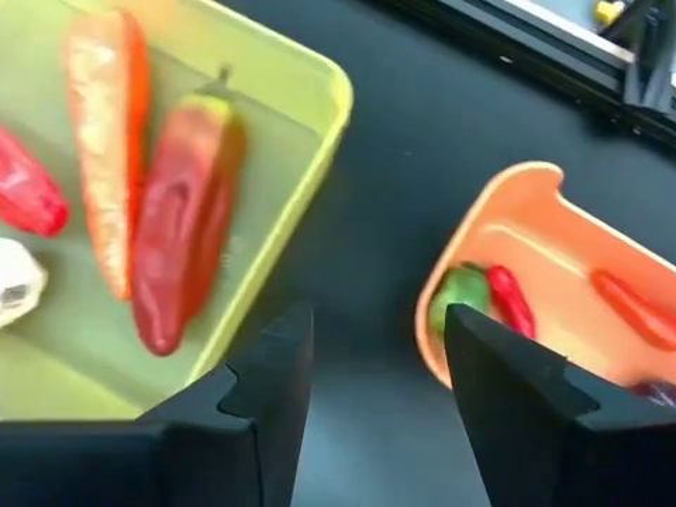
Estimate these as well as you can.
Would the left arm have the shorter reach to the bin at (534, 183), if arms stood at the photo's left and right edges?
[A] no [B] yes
[A]
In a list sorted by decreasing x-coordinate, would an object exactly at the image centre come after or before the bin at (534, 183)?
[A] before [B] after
[B]
